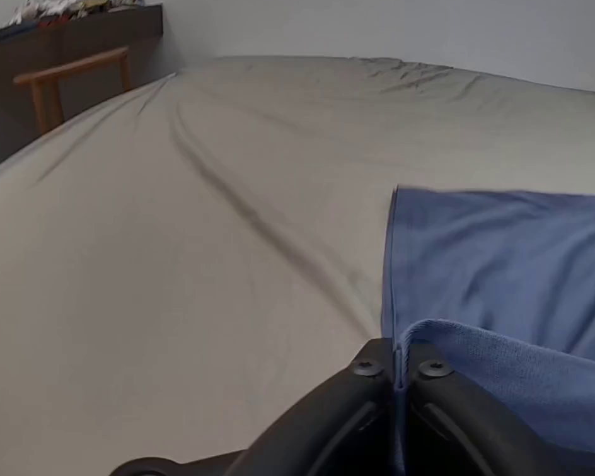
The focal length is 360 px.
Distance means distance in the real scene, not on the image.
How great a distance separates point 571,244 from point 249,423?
362mm

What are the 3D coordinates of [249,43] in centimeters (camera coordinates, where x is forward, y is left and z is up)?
(129.8, 23.1, 75.2)

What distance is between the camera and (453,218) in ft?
1.252

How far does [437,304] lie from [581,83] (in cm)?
133.1

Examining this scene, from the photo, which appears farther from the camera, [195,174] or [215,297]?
[195,174]

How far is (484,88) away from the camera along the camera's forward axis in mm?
895

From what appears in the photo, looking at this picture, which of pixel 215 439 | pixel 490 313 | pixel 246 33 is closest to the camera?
pixel 215 439

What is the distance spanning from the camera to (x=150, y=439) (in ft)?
0.739

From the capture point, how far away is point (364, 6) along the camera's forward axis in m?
1.090

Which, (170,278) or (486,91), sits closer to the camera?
(170,278)

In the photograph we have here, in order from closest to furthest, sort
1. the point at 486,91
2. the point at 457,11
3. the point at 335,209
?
the point at 335,209 < the point at 486,91 < the point at 457,11

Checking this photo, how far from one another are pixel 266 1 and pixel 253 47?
7.56 inches

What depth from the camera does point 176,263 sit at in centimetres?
36.9

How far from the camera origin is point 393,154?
1.765ft

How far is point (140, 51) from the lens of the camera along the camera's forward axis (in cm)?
144.3

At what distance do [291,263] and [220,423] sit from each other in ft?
0.555

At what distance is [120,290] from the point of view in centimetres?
34.2

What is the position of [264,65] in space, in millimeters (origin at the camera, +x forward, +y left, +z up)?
(1148, 139, 579)

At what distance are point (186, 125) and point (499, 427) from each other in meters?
0.732

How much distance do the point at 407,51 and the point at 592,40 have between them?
739 millimetres

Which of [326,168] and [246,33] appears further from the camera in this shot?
[246,33]

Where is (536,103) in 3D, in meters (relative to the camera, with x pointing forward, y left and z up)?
(0.788, -0.650, 0.372)

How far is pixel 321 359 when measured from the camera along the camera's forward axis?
268 millimetres
